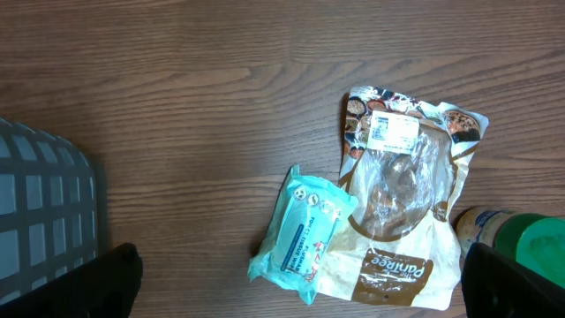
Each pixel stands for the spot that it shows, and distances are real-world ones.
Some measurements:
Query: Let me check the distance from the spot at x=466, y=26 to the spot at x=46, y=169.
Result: 44.0 cm
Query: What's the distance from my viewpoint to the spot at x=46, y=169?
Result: 20.6 cm
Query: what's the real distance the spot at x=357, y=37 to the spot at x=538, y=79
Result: 22.0 cm
